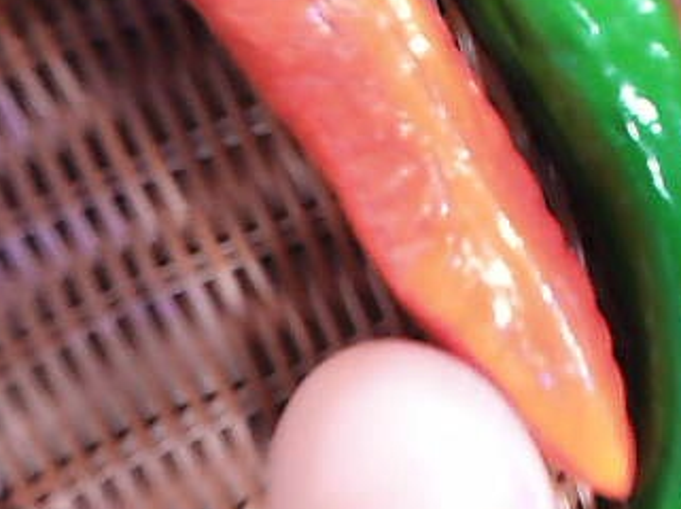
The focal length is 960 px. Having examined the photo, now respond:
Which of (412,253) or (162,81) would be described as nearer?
(412,253)

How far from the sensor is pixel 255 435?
0.180 metres

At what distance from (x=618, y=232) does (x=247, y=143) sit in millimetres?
68

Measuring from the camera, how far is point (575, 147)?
0.530 ft

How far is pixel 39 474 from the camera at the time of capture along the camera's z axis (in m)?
0.178

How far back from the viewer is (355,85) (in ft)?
0.484

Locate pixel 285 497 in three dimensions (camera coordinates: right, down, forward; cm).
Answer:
(-0.8, 3.7, 14.8)

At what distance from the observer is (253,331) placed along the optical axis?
17.9cm

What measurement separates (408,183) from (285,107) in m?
0.022

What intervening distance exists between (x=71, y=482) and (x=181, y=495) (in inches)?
0.75

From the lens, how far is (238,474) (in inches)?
7.07

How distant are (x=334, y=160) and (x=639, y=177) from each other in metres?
0.050

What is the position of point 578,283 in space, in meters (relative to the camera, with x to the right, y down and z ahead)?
(0.041, 0.005, 0.162)

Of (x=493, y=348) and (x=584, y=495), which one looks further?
(x=584, y=495)

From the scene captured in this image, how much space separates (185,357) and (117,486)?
0.026m

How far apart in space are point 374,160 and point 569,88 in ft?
0.112

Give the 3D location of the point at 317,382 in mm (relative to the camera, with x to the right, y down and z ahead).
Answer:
(-4, 20, 153)

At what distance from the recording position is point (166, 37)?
176 mm

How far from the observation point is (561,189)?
172mm

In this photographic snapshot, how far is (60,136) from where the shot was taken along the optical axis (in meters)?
0.176
